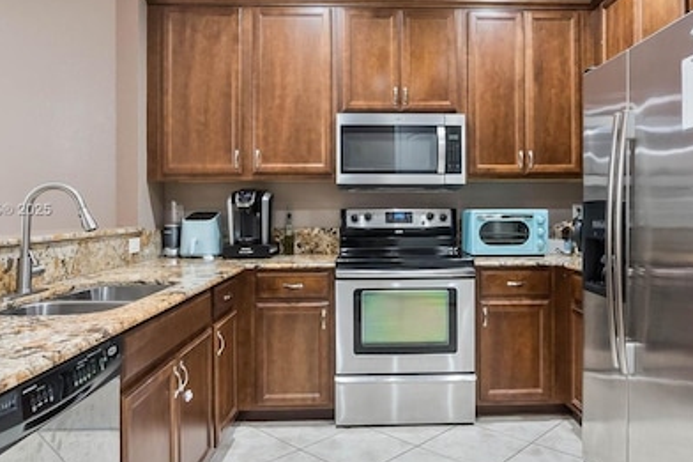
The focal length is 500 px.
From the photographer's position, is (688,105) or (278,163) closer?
(688,105)

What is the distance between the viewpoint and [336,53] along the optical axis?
3117 millimetres

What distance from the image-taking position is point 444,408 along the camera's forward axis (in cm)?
284

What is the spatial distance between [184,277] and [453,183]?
163cm

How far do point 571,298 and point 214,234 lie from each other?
2.15m

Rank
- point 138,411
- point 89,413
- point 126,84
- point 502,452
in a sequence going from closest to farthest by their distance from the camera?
point 89,413
point 138,411
point 502,452
point 126,84

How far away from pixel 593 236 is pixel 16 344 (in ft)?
6.51

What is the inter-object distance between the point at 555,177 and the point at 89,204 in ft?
10.3

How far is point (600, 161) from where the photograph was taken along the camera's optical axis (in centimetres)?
195

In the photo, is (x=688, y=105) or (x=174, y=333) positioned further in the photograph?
(x=174, y=333)

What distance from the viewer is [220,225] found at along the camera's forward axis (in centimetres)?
340

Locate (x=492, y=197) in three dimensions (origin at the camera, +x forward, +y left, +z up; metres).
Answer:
(3.42, -1.03, 0.24)

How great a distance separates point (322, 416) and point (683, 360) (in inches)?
80.4

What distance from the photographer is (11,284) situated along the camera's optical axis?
201 cm

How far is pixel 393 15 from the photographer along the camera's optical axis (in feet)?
10.1

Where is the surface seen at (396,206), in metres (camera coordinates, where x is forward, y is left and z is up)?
(3.43, -0.36, 0.17)

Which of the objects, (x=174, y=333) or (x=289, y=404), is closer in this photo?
(x=174, y=333)

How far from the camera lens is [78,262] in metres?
2.46

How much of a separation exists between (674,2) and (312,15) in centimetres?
200

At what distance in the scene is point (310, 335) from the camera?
2935 millimetres

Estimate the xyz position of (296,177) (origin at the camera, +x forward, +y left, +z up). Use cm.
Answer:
(323, 31, 34)

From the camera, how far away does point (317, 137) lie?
3.16 m

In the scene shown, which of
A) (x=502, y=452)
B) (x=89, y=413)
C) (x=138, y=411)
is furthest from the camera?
(x=502, y=452)
